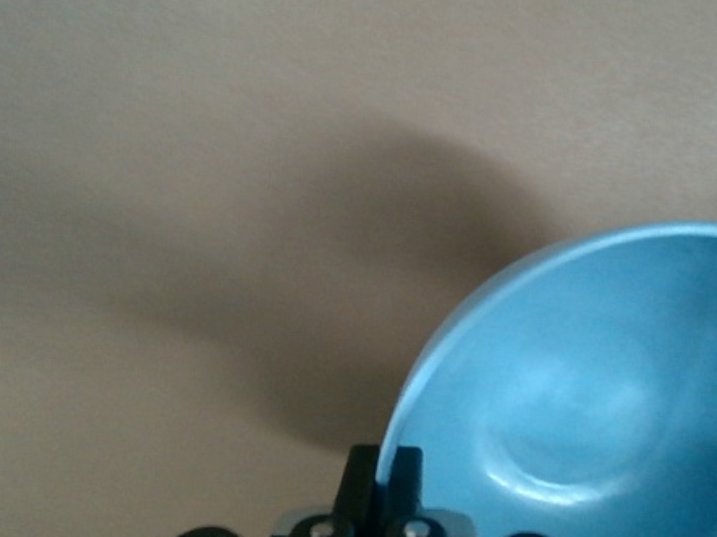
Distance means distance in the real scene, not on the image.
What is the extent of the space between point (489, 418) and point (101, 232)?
159 mm

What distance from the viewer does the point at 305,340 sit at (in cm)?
25.5

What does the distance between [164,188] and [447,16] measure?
0.121m

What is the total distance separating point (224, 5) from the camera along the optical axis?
222 mm

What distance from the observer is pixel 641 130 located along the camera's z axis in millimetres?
229

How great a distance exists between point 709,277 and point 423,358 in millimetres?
79

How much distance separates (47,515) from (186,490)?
6.0 cm

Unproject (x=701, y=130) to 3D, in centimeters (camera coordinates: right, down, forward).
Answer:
(13.2, -5.3, 22.8)

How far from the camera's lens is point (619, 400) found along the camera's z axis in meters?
0.182

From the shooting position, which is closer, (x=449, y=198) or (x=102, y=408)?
(x=449, y=198)

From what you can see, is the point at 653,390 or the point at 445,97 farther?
the point at 445,97

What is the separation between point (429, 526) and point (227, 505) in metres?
0.181

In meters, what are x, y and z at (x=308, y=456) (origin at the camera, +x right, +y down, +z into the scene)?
(-0.021, 0.080, 0.270)

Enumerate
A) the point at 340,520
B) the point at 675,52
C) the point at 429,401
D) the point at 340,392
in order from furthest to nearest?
the point at 340,392 > the point at 675,52 > the point at 429,401 > the point at 340,520

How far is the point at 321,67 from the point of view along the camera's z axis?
0.743ft

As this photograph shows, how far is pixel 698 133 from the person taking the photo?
0.749 feet

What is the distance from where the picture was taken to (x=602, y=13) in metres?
0.218

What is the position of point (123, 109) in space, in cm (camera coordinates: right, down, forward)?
(-8.3, -5.7, 23.3)

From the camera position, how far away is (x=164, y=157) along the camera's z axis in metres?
0.237

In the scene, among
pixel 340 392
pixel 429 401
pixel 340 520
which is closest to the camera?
pixel 340 520

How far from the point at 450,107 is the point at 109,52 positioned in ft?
0.398

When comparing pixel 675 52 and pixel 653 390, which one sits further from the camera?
pixel 675 52

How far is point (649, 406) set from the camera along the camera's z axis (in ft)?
0.594
